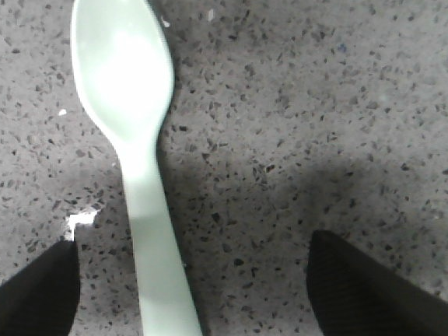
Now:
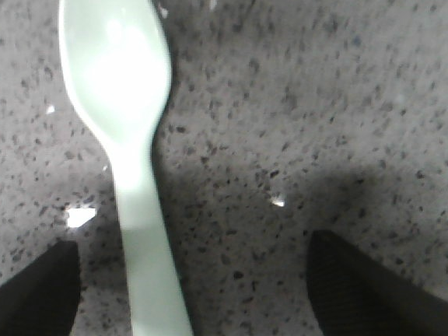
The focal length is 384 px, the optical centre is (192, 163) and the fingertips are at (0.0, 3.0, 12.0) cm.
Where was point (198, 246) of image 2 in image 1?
[201, 236]
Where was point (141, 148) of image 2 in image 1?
[146, 146]
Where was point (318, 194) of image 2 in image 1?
[311, 186]
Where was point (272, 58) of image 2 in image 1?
[266, 64]
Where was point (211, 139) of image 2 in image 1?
[212, 137]
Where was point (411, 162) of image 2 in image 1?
[396, 155]
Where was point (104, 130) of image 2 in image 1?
[113, 129]
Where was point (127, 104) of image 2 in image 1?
[133, 106]
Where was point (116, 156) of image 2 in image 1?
[124, 153]
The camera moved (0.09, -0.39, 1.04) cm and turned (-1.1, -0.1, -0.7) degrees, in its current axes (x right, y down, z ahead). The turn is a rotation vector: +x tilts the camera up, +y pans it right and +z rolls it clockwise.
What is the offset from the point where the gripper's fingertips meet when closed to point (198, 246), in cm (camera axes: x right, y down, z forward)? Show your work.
Same point in image 1: (201, 236)
Lens distortion: small
Without the rotation = (201, 236) rotated by (1.1, 0.1, 0.7) degrees = (201, 228)
Parallax in y = 228 - 246 = -18 px
Pixels from centre = 228 - 163 = 65 px
Depth = (focal length * move down - pixels from centre * move ahead) / parallax = (384 * (-0.39) - 65 * 1.04) / (-18) = (-149.76 - 67.6) / (-18) = -217.36 / (-18) = 12.1 cm
Right of the camera = (x - centre x) * depth / focal length = (198 - 192) * 12.1 / 384 = 0.2 cm
Down from the camera = (y - centre y) * depth / focal length = (246 - 163) * 12.1 / 384 = 2.6 cm
Offset = (right, down, depth) - fingertips = (0.2, 2.6, 12.1) - (0.0, 3.0, 12.0) = (0.2, -0.4, 0.1) cm
Between the fingers? yes
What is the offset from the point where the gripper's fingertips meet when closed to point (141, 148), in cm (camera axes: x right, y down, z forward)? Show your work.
Same point in image 1: (146, 146)
Lens distortion: small
Without the rotation = (146, 146) rotated by (1.1, 0.1, 0.7) degrees = (147, 138)
Parallax in y = 138 - 148 = -10 px
Pixels from centre = 138 - 163 = -25 px
Depth = (focal length * move down - pixels from centre * move ahead) / parallax = (384 * (-0.39) - (-25) * 1.04) / (-10) = (-149.76 - (-26)) / (-10) = -123.76 / (-10) = 12.4 cm
Right of the camera = (x - centre x) * depth / focal length = (141 - 192) * 12.4 / 384 = -1.6 cm
Down from the camera = (y - centre y) * depth / focal length = (148 - 163) * 12.4 / 384 = -0.5 cm
Offset = (right, down, depth) - fingertips = (-1.6, -0.5, 12.4) - (0.0, 3.0, 12.0) = (-1.6, -3.5, 0.4) cm
Between the fingers? no
